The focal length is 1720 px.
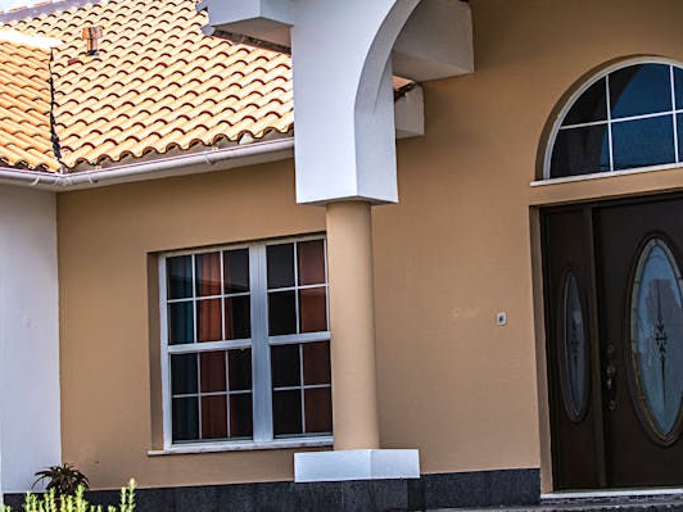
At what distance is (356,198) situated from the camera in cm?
1261

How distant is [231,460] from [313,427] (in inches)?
30.6

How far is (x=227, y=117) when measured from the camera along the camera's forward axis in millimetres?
14448

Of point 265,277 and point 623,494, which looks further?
point 265,277

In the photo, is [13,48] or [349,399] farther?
[13,48]

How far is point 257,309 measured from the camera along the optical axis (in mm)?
14622

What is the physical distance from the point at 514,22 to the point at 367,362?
117 inches

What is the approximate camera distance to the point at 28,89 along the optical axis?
16.4 metres

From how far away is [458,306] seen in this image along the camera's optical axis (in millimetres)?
13562

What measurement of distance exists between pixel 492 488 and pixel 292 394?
2.06 metres

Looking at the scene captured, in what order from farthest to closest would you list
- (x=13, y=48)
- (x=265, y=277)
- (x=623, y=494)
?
(x=13, y=48) → (x=265, y=277) → (x=623, y=494)

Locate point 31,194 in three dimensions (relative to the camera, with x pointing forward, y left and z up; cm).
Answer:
(1534, 279, 55)

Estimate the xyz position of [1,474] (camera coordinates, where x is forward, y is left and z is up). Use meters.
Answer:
(14.70, 2.91, -1.87)

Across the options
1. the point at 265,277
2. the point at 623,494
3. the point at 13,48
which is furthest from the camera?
the point at 13,48

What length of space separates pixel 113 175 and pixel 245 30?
241 cm

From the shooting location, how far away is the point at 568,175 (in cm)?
1326

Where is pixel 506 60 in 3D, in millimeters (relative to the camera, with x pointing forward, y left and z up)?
(13477, -1294, 1532)

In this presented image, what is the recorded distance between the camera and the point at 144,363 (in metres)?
14.9

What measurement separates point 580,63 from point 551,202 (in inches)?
42.5

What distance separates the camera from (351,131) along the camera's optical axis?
41.2ft

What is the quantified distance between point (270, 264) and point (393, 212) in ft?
4.20

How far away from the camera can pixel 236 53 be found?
15.8 m

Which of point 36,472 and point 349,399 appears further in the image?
point 36,472
